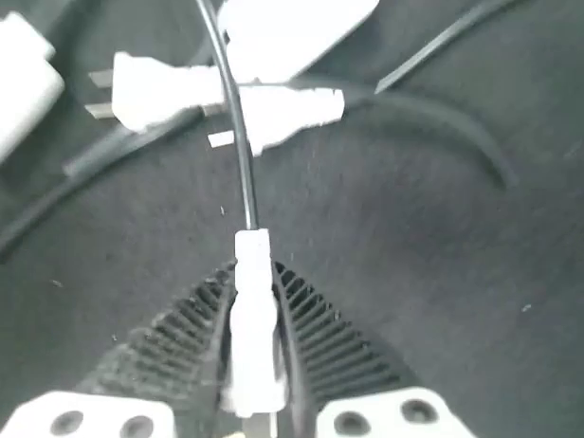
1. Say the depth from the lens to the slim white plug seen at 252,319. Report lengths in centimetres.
10.8
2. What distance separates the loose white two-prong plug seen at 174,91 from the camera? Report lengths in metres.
0.153
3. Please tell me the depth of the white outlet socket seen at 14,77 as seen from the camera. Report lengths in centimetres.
15.7
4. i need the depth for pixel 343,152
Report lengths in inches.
6.9
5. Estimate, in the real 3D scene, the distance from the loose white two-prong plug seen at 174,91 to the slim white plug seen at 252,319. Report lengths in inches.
3.5
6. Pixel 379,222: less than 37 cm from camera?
Yes.
